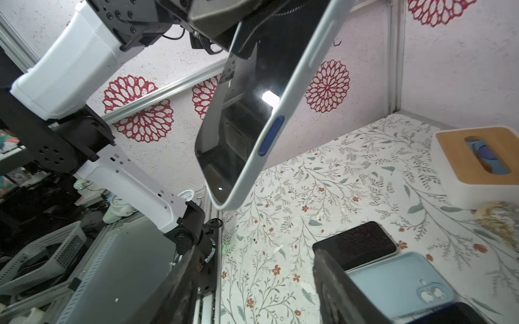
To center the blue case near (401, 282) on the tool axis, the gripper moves 240 millimetres right and 223 millimetres down.
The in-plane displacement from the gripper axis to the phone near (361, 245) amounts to 206 millimetres right and 221 millimetres down.
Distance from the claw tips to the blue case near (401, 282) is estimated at 351 millimetres.
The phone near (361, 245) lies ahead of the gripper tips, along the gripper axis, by 192 millimetres.
